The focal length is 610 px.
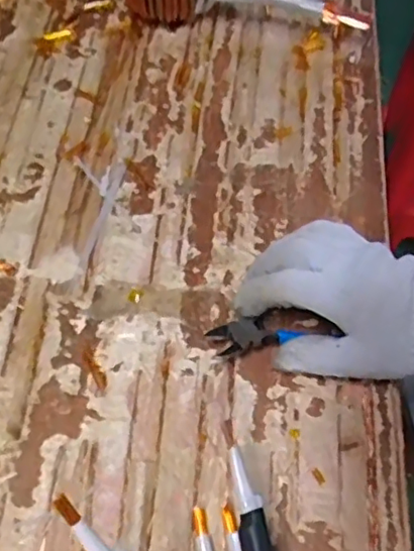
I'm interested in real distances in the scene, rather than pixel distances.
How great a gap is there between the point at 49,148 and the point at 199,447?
0.977 feet

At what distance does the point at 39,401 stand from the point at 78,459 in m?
0.052

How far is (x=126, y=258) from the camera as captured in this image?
489mm

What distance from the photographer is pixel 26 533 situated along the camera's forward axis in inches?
15.14

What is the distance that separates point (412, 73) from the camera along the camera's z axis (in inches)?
42.03

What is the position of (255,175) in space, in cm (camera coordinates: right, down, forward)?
(4.3, -8.5, 52.9)

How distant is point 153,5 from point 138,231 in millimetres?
247

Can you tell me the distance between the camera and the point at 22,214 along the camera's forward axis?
0.516m

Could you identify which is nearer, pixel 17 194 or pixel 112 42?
pixel 17 194

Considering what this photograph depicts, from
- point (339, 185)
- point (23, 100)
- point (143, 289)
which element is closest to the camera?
point (143, 289)

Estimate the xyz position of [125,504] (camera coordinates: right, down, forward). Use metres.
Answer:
(-0.052, 0.148, 0.392)

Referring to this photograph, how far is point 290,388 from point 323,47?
0.371 meters

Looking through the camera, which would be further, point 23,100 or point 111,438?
point 23,100

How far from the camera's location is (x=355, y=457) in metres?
0.399

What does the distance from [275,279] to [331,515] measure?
0.522ft

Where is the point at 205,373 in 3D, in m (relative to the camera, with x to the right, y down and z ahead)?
(0.000, 0.071, 0.436)

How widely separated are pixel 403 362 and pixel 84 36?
0.448 m

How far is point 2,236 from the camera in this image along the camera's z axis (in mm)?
504

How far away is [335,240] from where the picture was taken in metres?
0.434

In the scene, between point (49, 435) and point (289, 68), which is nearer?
point (49, 435)

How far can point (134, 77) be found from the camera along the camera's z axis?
1.961 ft

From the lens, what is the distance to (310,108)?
0.574 meters

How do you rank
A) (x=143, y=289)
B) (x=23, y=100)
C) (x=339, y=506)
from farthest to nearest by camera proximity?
(x=23, y=100) > (x=143, y=289) > (x=339, y=506)
